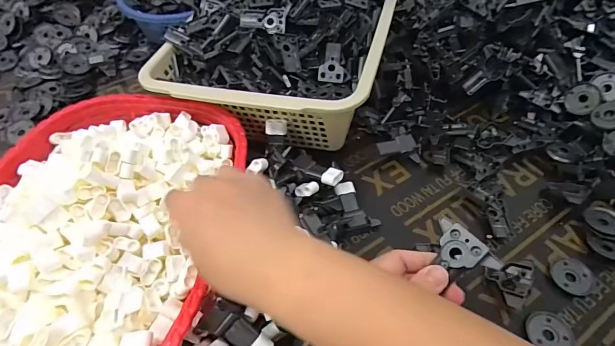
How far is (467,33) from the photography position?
22.09 inches

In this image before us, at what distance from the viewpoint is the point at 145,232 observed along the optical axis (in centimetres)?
38.6

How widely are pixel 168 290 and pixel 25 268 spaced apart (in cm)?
12.2

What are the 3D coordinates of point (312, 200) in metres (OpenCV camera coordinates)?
(0.006, 0.033, 0.460)

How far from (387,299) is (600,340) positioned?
28.6 centimetres

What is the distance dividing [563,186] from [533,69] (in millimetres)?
184

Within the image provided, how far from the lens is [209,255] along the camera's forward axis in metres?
0.25

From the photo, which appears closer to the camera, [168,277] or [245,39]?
[168,277]

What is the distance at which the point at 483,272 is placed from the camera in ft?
1.38

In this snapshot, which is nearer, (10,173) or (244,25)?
(10,173)

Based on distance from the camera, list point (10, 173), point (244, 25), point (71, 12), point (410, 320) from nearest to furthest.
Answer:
1. point (410, 320)
2. point (10, 173)
3. point (244, 25)
4. point (71, 12)

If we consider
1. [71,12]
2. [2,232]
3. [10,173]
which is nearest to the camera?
[2,232]

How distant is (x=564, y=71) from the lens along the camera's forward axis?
1.760 ft

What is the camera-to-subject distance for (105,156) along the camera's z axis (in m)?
0.39

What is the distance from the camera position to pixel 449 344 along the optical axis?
9.24 inches

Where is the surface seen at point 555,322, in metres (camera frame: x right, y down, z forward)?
(0.249, 0.151, 0.385)

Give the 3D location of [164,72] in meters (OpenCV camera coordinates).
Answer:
(-0.192, -0.135, 0.512)

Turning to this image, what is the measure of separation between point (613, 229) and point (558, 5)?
1.092 ft

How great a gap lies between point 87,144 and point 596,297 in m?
0.55

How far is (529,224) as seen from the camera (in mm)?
465

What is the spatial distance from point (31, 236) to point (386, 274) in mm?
317

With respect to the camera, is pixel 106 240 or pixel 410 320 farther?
pixel 106 240

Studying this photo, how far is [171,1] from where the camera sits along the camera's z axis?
2.286 feet
